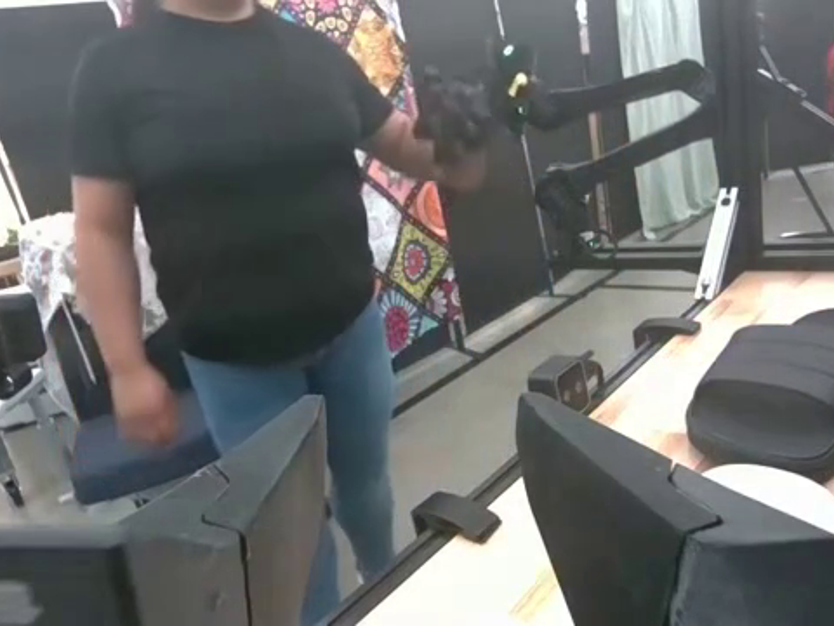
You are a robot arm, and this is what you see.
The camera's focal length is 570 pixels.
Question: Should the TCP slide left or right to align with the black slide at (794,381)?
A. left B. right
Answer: B

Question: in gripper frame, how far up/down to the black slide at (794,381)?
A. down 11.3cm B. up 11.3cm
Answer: A

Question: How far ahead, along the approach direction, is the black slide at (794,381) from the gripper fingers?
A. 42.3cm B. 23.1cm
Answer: B

